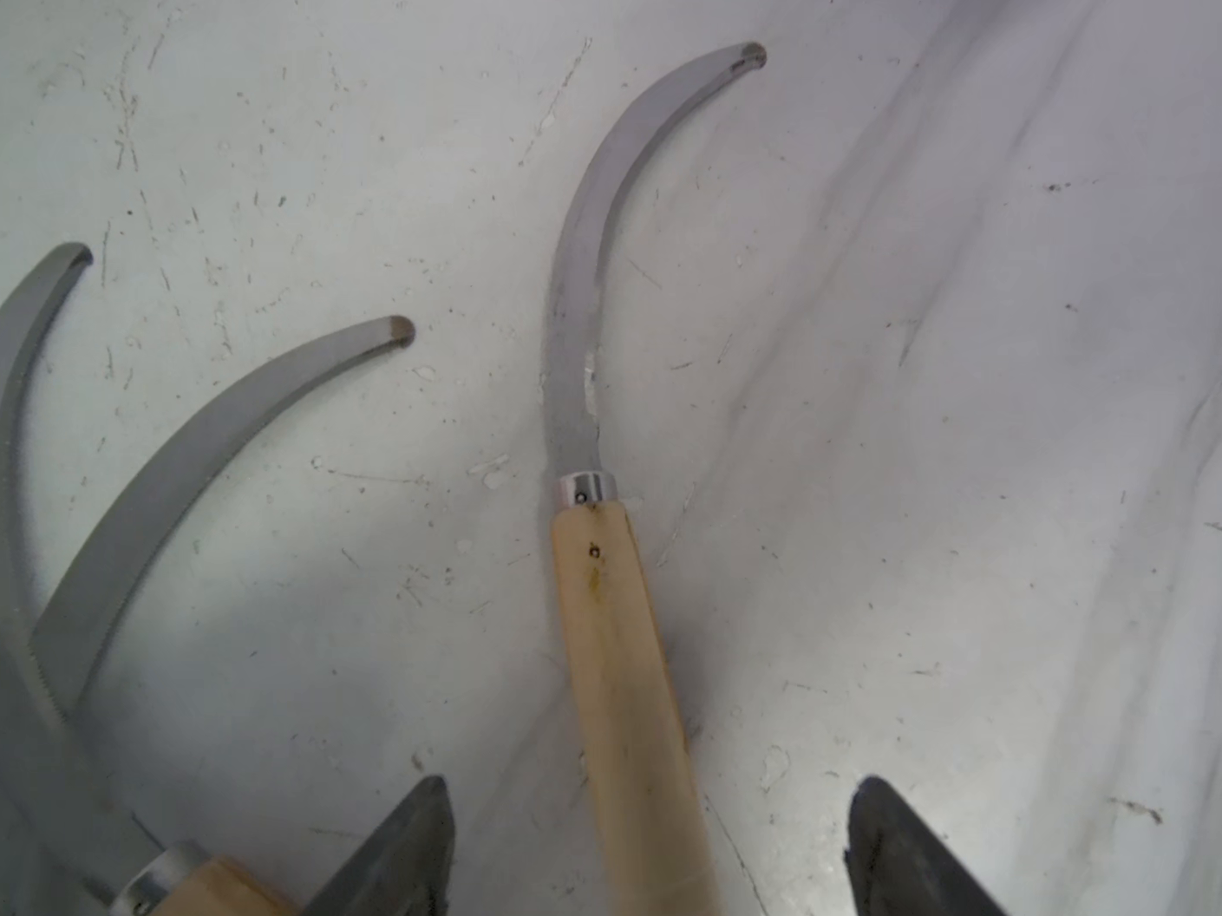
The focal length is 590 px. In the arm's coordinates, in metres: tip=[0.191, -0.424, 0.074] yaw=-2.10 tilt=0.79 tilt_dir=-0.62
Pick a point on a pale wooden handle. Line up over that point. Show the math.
Pale wooden handle: at (617, 671)
Spot straight below the gripper: (650, 779)
Error right in the picture ≈ -0.008 m
Error up in the picture ≈ 0.021 m
Picture right, in the arm's axes = (cos(yaw), sin(yaw)) = (cos(-2.10), sin(-2.10)) = (-0.505, -0.863)
Picture up, in the arm's axes = (-sin(yaw), cos(yaw)) = (0.863, -0.505)
Move = error right × picture right + error up × picture up = -0.008 × (-0.505, -0.863) + 0.021 × (0.863, -0.505) = (0.022, -0.004) m
Goal = tip + move = (0.191, -0.424) + (0.022, -0.004) = (0.213, -0.428) m
Distance to move = √(0.022² + (-0.004)²) = 0.022 m
Already lined up (within 0.02 m)? 0.022 ≥ 0.02, so no
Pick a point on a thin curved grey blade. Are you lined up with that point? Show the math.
Thin curved grey blade: at (578, 264)
Spot straight below the gripper: (650, 779)
Error right in the picture ≈ -0.021 m
Error up in the picture ≈ 0.133 m
Picture right, in the arm's axes = (cos(yaw), sin(yaw)) = (cos(-2.10), sin(-2.10)) = (-0.505, -0.863)
Picture up, in the arm's axes = (-sin(yaw), cos(yaw)) = (0.863, -0.505)
Move = error right × picture right + error up × picture up = -0.021 × (-0.505, -0.863) + 0.133 × (0.863, -0.505) = (0.125, -0.049) m
Goal = tip + move = (0.191, -0.424) + (0.125, -0.049) = (0.316, -0.473) m
Distance to move = √(0.125² + (-0.049)²) = 0.134 m
Lined up (within 0.02 m)? 0.134 ≥ 0.02, so no
